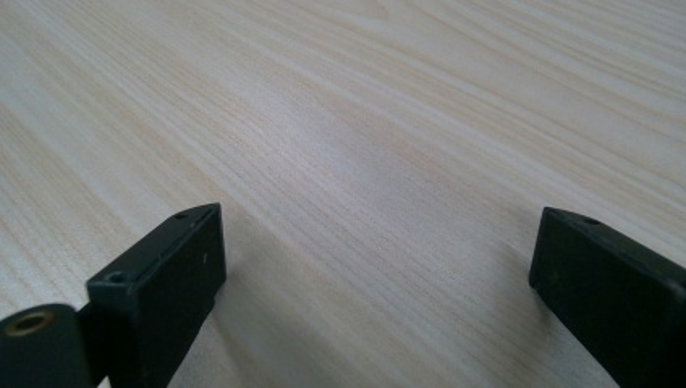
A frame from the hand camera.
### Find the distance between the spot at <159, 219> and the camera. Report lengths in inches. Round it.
4 inches.

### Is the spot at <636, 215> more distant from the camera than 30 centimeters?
Nope.

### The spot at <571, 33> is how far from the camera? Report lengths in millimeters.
149 millimeters.

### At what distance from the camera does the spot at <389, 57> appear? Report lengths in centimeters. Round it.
14 centimeters.

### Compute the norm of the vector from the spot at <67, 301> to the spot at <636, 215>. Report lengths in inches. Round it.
7 inches.

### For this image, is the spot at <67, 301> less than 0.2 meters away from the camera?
Yep.

